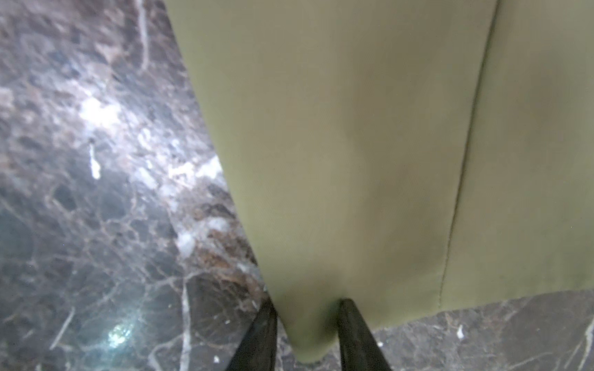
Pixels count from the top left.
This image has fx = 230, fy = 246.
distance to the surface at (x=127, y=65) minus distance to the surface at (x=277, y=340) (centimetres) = -3.9
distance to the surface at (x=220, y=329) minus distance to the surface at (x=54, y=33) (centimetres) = 3.6
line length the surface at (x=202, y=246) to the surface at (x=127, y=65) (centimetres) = 5.6
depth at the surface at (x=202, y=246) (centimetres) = 8.5
